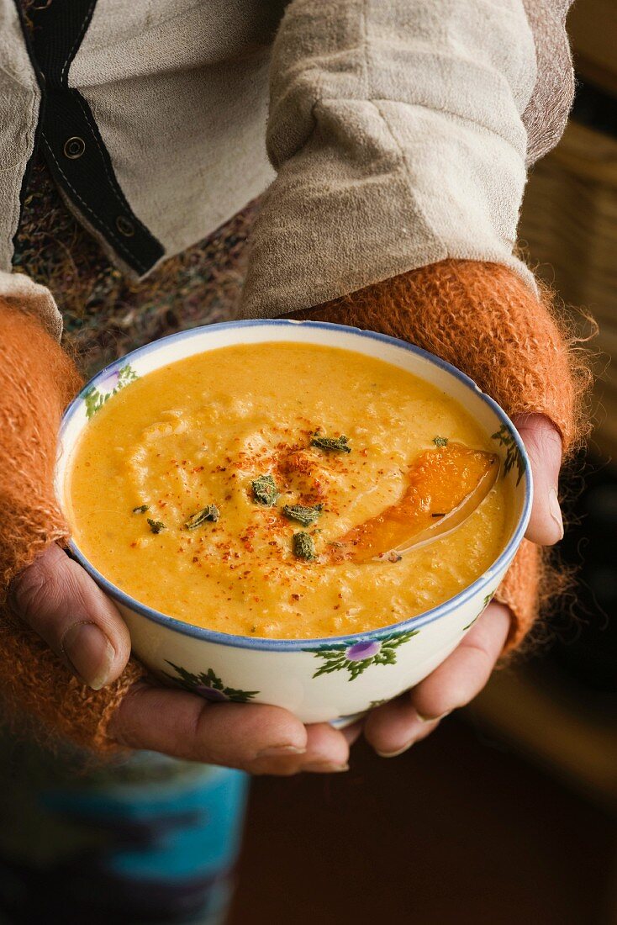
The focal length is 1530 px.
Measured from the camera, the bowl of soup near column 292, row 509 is 501 mm away.
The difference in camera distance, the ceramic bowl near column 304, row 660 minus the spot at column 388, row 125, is -96 mm.
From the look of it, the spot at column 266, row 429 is 530 mm from the camera.
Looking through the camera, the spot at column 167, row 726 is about 524 mm away.
